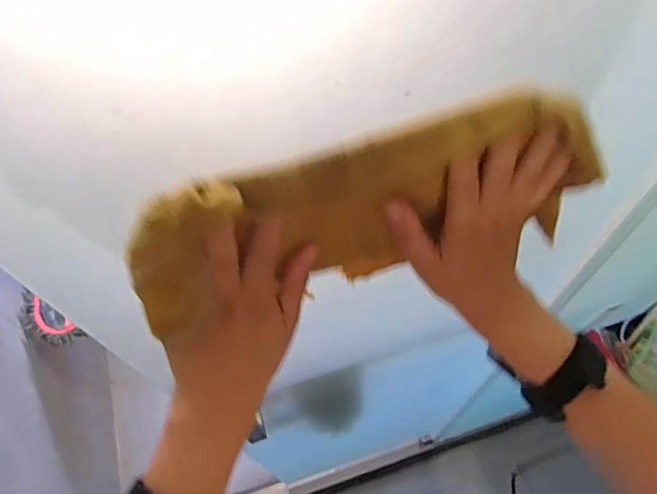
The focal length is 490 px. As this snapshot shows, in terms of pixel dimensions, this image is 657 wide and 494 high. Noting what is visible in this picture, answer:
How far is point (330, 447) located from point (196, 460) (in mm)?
1286

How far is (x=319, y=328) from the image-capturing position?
1.654m

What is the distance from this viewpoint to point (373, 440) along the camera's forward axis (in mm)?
1493

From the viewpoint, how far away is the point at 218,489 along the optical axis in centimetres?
30.1

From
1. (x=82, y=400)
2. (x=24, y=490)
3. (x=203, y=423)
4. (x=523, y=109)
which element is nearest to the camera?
(x=523, y=109)

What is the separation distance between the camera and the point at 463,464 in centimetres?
148.8

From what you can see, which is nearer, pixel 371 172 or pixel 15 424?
pixel 371 172

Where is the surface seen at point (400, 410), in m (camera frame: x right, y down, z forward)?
(0.221, 0.501, 1.499)

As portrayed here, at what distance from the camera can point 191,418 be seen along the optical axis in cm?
30.2

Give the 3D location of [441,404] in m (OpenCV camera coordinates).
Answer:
(0.338, 0.472, 1.465)

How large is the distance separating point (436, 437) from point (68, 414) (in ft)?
3.307

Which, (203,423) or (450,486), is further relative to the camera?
(450,486)

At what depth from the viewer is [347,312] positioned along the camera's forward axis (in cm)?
162.1

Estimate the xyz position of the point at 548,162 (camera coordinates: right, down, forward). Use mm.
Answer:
(136, -52, 302)

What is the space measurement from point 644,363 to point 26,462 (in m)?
1.149

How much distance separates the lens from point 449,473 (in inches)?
58.77

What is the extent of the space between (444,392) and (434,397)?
35 mm

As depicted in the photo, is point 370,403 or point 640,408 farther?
point 370,403

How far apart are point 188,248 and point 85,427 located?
121.6 cm

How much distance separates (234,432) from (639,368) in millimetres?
579

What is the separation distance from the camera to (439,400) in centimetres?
146.9

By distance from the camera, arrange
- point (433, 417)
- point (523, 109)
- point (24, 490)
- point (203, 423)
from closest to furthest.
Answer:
point (523, 109) → point (203, 423) → point (24, 490) → point (433, 417)

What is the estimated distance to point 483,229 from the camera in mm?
315
